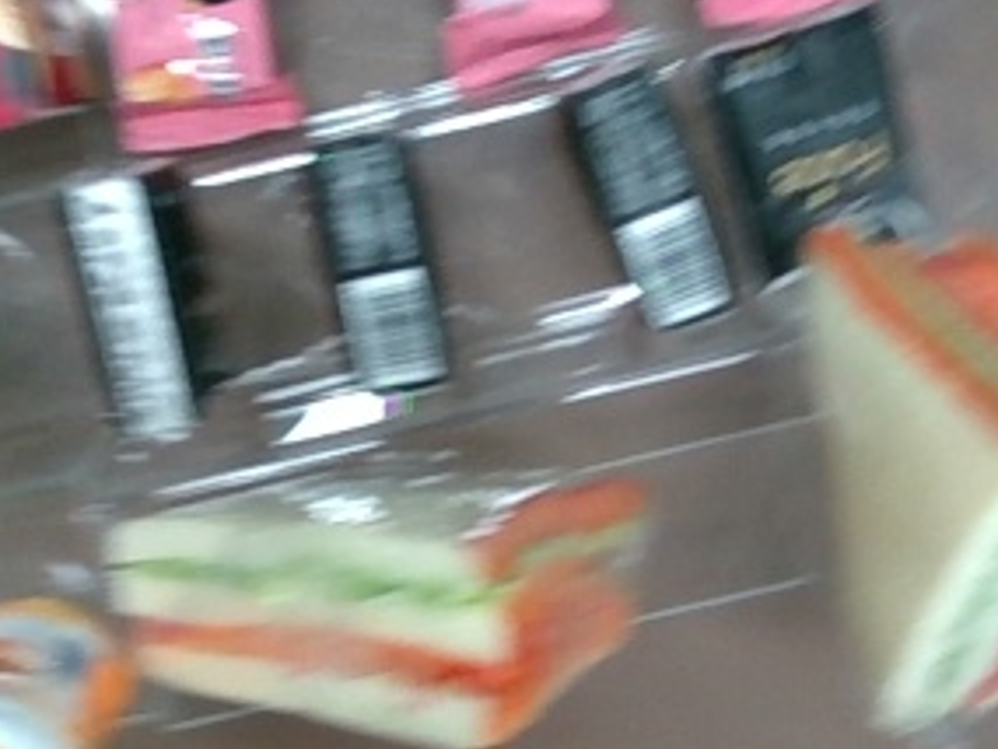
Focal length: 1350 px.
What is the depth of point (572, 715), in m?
0.57
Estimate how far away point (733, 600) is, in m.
0.55
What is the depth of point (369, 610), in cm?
30.8
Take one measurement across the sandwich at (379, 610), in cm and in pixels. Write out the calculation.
True size ≈ 14.6 cm
Opposite edges: (112, 603), (633, 618)
Size in pixels = sqrt((633 - 112)^2 + (618 - 603)^2) = 521 px
